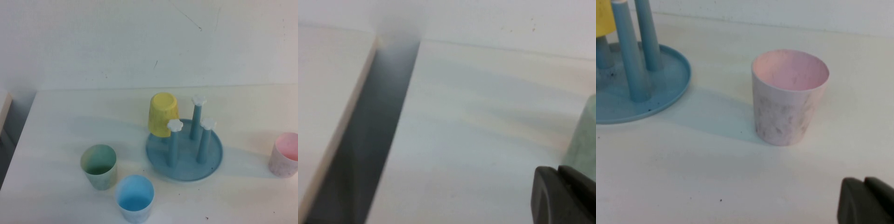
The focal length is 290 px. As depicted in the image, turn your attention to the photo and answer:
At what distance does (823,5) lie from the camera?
0.539m

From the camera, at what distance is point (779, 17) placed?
56.7 cm

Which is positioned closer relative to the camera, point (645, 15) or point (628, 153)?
point (628, 153)

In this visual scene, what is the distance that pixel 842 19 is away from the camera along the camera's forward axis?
0.550 meters

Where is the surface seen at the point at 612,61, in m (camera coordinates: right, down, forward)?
(-0.207, -0.080, 0.463)

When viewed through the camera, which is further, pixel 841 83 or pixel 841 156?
pixel 841 83

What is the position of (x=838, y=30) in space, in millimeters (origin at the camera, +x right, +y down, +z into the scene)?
(177, -154, 566)

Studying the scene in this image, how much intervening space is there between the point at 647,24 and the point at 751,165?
0.840ft

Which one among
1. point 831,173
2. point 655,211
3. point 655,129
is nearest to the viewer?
point 655,211

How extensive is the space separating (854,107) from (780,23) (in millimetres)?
253

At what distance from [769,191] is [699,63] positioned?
26.1 cm

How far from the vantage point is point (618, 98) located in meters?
0.399

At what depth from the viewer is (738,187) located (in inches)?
11.59

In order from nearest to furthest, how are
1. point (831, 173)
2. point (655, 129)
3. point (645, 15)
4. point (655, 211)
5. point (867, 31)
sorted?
point (655, 211) < point (831, 173) < point (655, 129) < point (645, 15) < point (867, 31)

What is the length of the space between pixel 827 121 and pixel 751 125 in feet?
0.321

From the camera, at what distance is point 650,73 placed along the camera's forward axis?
446mm

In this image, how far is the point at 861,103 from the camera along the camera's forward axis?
40.9 cm

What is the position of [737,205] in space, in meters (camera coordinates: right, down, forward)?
(-0.007, 0.090, 0.278)

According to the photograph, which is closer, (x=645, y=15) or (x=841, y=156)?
(x=841, y=156)

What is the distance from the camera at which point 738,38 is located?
545 millimetres

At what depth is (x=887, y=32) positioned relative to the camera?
0.549 m

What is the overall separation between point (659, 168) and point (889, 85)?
13.73 inches

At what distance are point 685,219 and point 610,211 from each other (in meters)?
0.070
